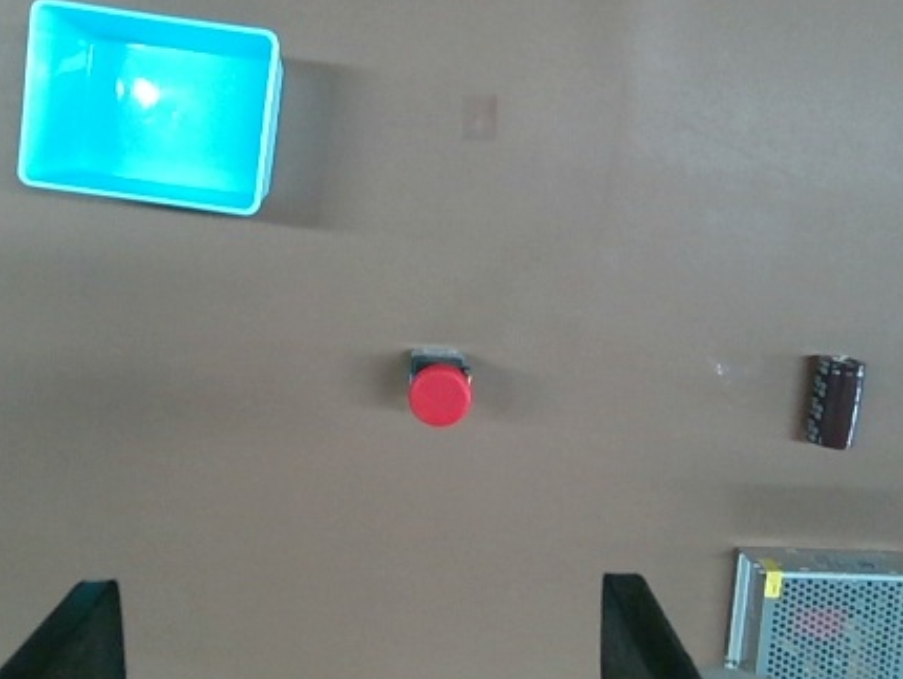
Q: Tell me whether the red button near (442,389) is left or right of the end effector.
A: right
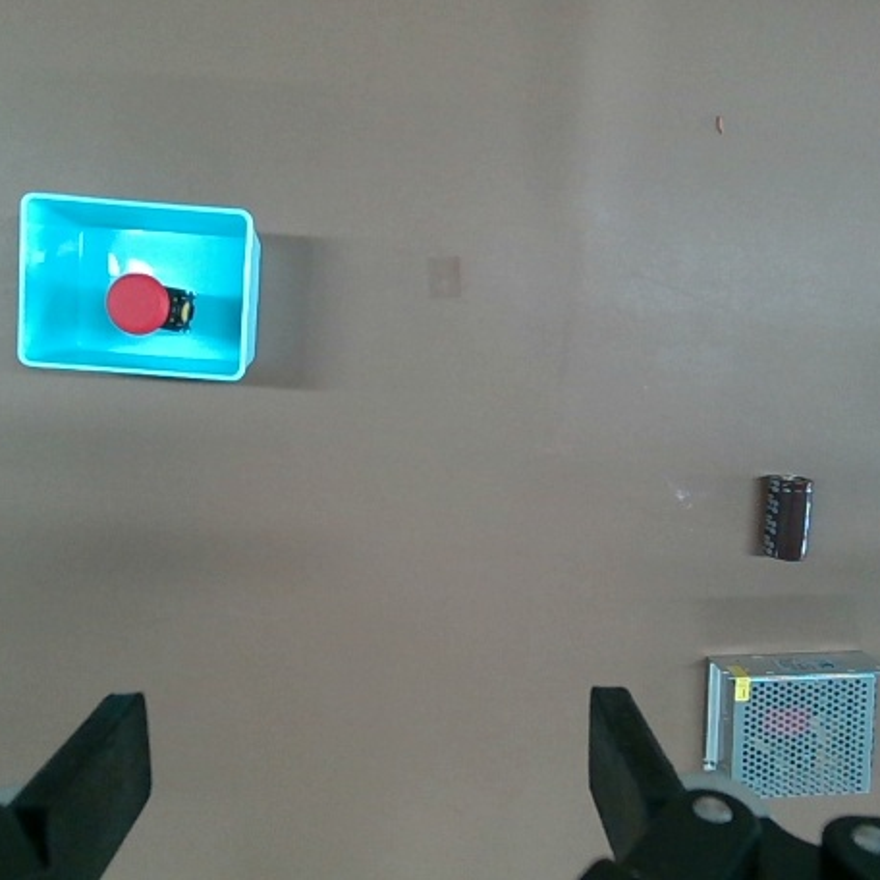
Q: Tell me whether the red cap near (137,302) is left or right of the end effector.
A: left
